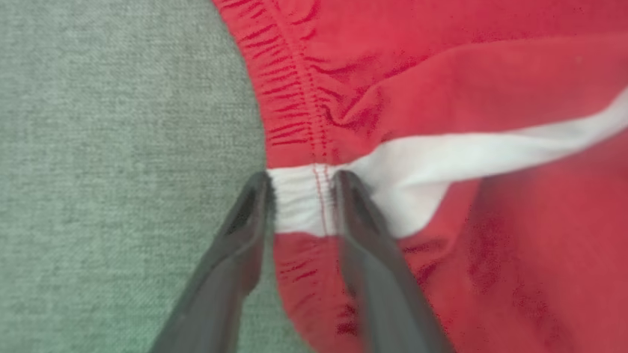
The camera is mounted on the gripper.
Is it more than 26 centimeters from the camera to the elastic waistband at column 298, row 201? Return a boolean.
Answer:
False
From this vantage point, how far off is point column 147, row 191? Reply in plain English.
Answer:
Along the camera's viewing axis, point column 147, row 191 is 9.6 centimeters out.
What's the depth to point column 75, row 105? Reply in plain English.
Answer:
The camera depth at point column 75, row 105 is 9.7 centimeters.
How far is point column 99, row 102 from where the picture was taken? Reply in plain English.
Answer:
The z-distance from the camera to point column 99, row 102 is 9.8 centimeters.
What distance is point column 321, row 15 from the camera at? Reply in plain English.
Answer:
The distance from the camera to point column 321, row 15 is 11.2 centimeters.
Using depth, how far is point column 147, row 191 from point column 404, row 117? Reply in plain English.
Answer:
In the real scene, point column 147, row 191 and point column 404, row 117 are separated by 7.4 centimeters, point to point.
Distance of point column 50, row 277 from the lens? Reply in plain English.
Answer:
The z-distance from the camera to point column 50, row 277 is 9.1 centimeters.
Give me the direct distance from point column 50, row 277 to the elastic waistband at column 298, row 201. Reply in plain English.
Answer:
The distance from point column 50, row 277 to the elastic waistband at column 298, row 201 is 6.9 centimeters.
